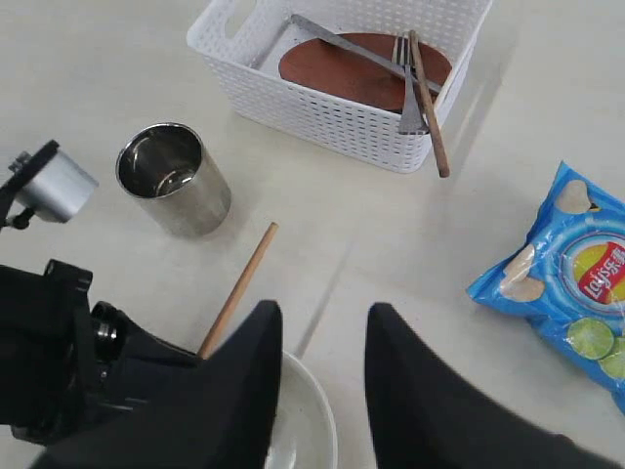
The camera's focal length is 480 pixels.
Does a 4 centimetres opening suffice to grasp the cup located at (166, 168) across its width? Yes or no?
no
